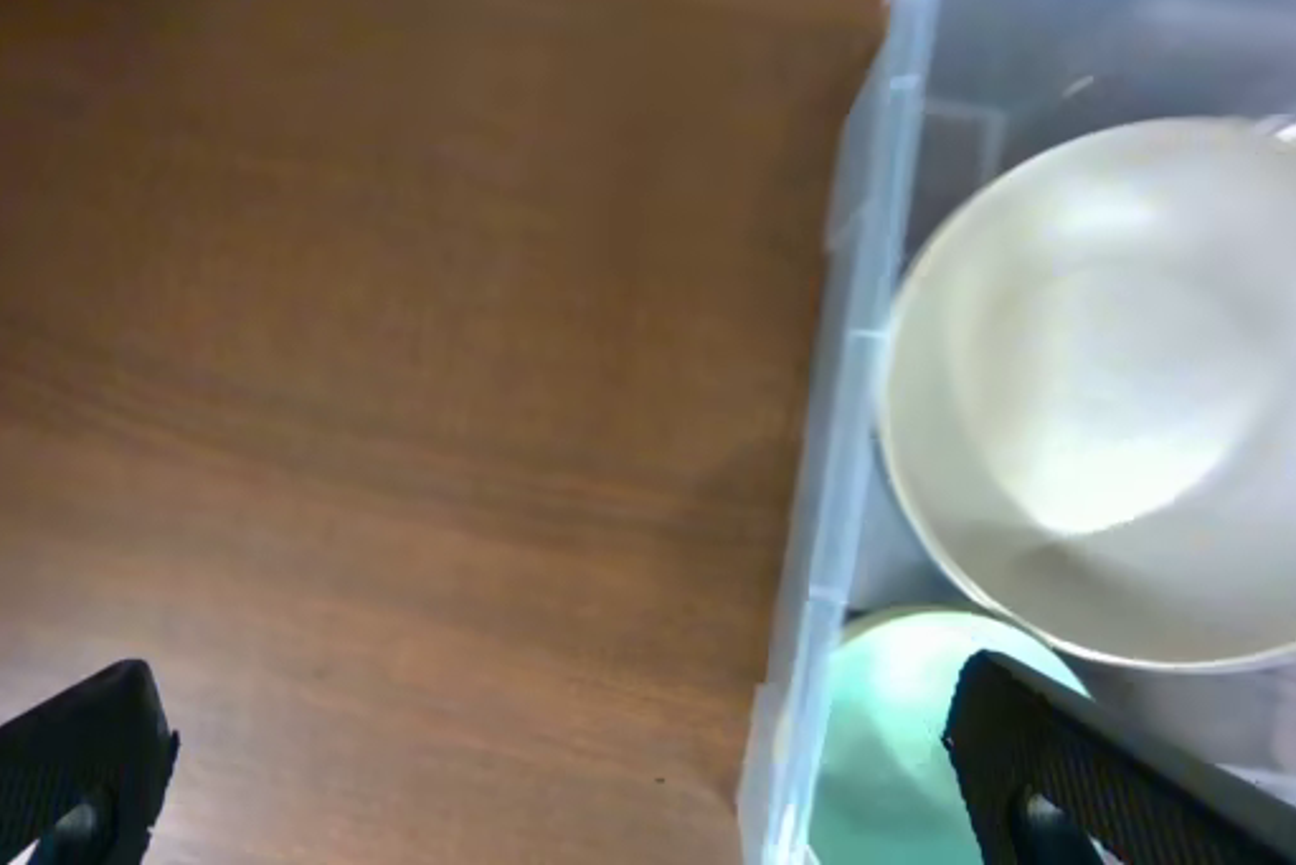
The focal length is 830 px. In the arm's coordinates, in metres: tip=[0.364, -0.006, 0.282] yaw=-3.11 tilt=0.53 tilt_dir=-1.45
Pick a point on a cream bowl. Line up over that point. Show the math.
Cream bowl: at (1137, 409)
Where the gripper would land: (598, 531)
Offset right in the picture ≈ 0.231 m
Offset up in the picture ≈ 0.057 m
Picture right, in the arm's axes = (cos(yaw), sin(yaw)) = (cos(-3.11), sin(-3.11)) = (-1.000, -0.032)
Picture up, in the arm's axes = (-sin(yaw), cos(yaw)) = (0.032, -1.000)
Move = offset right × picture right + offset up × picture up = 0.231 × (-1.000, -0.032) + 0.057 × (0.032, -1.000) = (-0.229, -0.064) m
Target = tip + move = (0.364, -0.006) + (-0.229, -0.064) = (0.135, -0.070) m
Length of the move = √((-0.229)² + (-0.064)²) = 0.238 m
Already lined up (within 0.02 m)? 0.238 ≥ 0.02, so no
